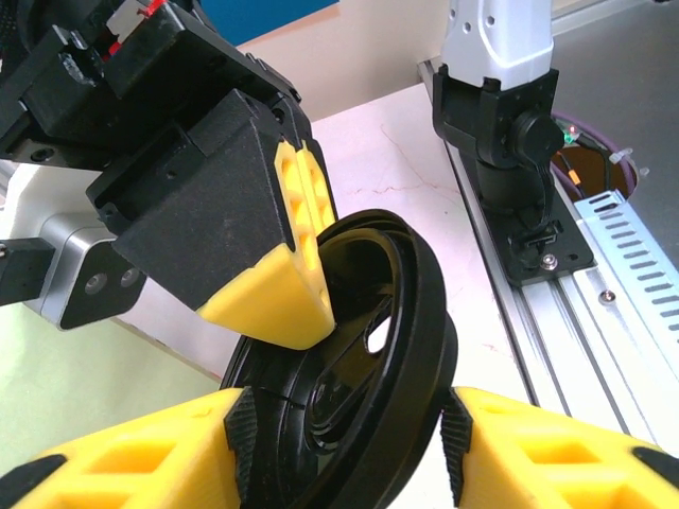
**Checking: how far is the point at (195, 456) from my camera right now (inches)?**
2.5 in

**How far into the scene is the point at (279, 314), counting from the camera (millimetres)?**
124 mm

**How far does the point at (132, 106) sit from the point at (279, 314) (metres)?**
0.069 m

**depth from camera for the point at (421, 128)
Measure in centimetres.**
52.9 cm

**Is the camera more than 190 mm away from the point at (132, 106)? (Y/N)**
N

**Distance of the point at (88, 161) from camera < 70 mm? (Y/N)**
N

